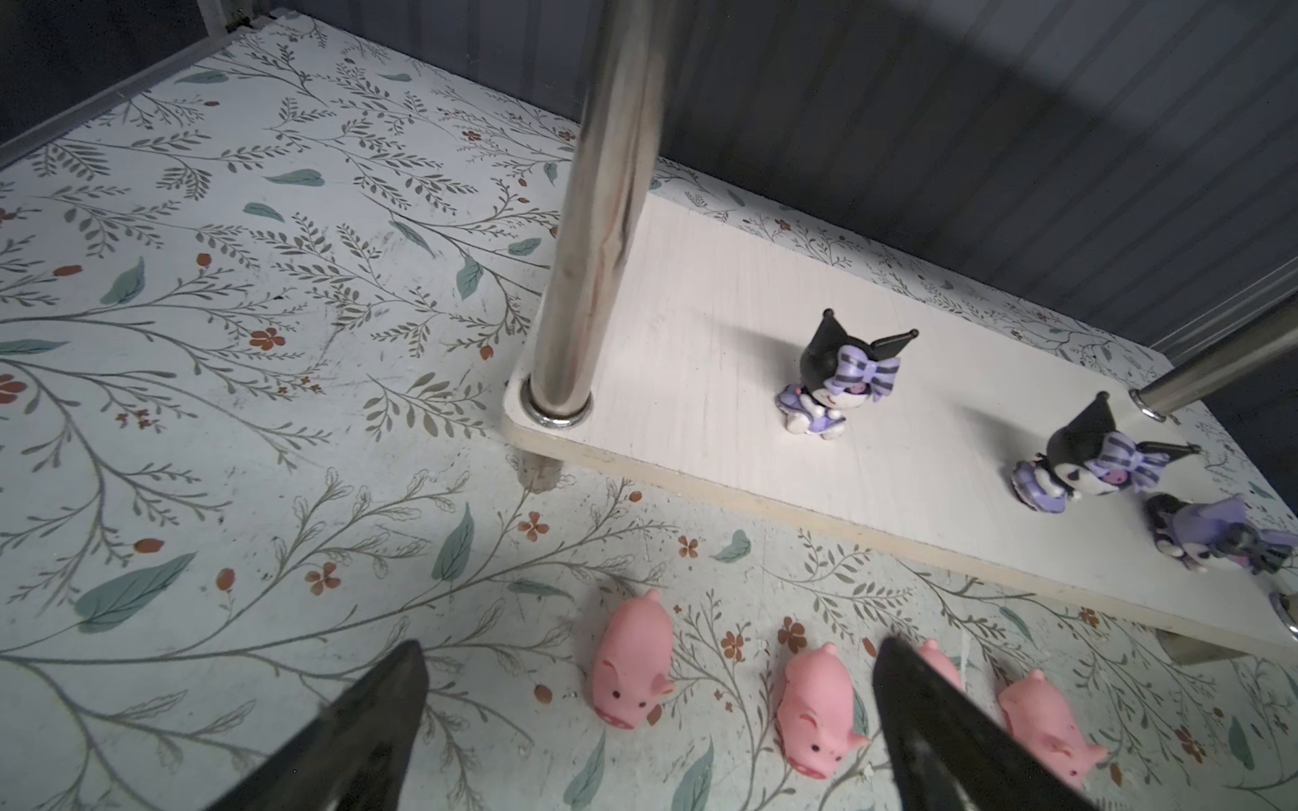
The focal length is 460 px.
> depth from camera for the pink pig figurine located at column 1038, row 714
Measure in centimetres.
23.7 cm
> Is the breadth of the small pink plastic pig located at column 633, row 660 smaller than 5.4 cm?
Yes
